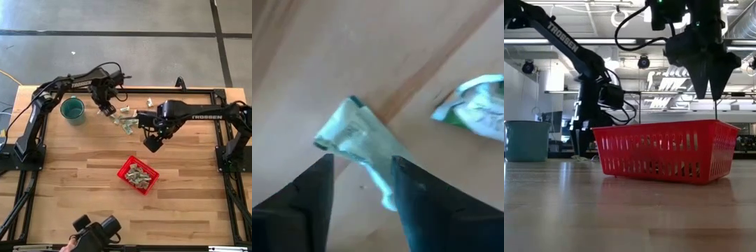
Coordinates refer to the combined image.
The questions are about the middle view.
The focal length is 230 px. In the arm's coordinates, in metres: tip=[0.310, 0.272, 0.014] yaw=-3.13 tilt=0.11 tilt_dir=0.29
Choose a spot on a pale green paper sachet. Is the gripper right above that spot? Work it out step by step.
Pale green paper sachet: pixel (354, 133)
Where the gripper would land: (366, 164)
Offset right in the image ≈ -0.007 m
Offset up in the image ≈ 0.016 m
Image right, in the arm's axes = (cos(yaw), sin(yaw)) = (cos(-3.13), sin(-3.13)) = (-1.000, -0.012)
Image up, in the arm's axes = (-sin(yaw), cos(yaw)) = (0.012, -1.000)
Move = offset right × image right + offset up × image up = -0.007 × (-1.000, -0.012) + 0.016 × (0.012, -1.000) = (0.007, -0.016) m
Target = tip + move = (0.310, 0.272) + (0.007, -0.016) = (0.317, 0.256) m
Length of the move = √(0.007² + (-0.016)²) = 0.017 m
Lined up (within 0.02 m)? 0.017 < 0.02, so yes
